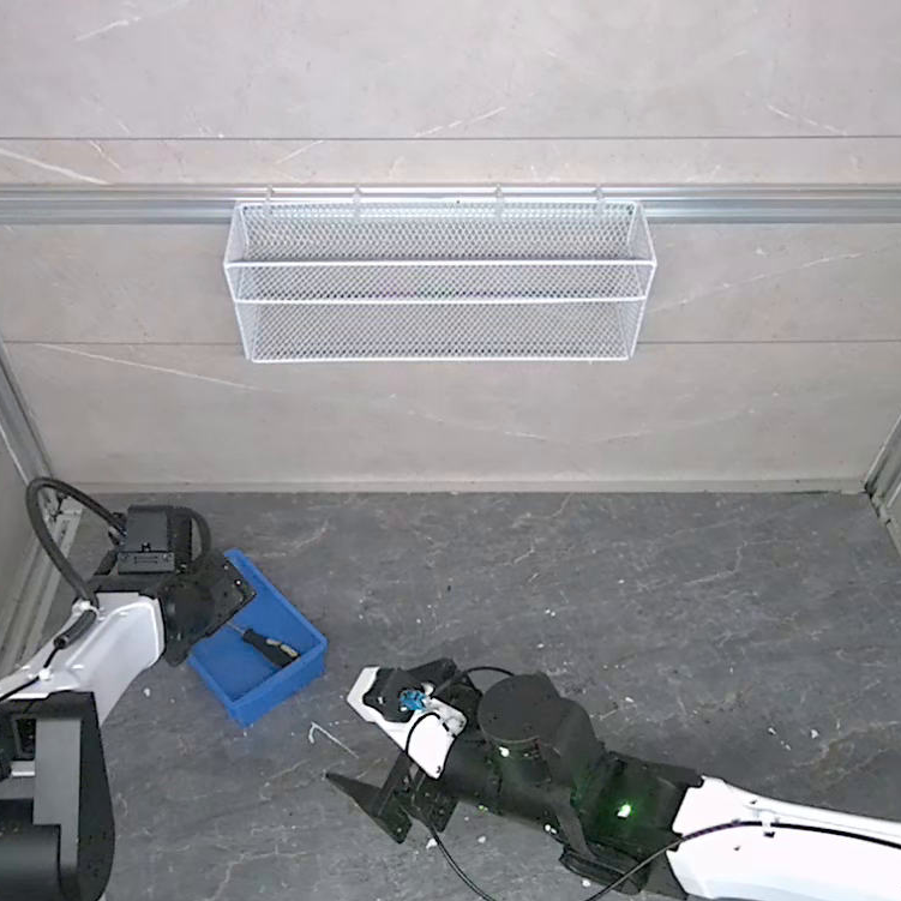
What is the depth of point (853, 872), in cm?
48.7
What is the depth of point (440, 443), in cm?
120.8
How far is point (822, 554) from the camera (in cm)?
116.8
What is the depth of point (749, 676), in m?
1.043
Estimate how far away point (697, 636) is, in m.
1.078
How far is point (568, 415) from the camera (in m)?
1.186
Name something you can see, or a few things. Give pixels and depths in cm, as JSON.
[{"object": "white wire mesh basket", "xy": [292, 295], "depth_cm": 102.6}]
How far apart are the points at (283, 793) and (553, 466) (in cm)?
59.8
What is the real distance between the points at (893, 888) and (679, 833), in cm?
12.2
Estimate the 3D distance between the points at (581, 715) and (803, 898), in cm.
16.6
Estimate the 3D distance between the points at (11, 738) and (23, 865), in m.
0.080
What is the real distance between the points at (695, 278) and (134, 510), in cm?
68.4
